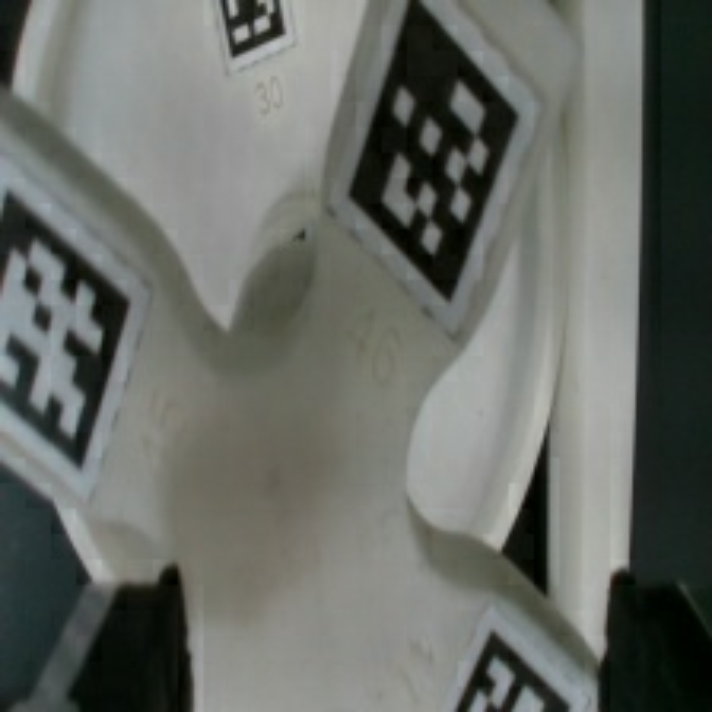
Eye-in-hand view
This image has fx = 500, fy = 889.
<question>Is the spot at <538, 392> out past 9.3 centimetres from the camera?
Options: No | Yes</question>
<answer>Yes</answer>
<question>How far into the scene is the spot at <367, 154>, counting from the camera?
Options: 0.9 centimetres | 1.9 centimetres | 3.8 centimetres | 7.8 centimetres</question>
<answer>7.8 centimetres</answer>
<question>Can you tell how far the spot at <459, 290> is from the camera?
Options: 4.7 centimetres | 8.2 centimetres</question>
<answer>8.2 centimetres</answer>
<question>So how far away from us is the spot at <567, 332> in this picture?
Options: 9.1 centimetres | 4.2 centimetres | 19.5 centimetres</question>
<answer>19.5 centimetres</answer>
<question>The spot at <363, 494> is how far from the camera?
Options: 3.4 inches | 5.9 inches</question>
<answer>3.4 inches</answer>
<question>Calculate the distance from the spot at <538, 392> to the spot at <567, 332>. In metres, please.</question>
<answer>0.017 metres</answer>
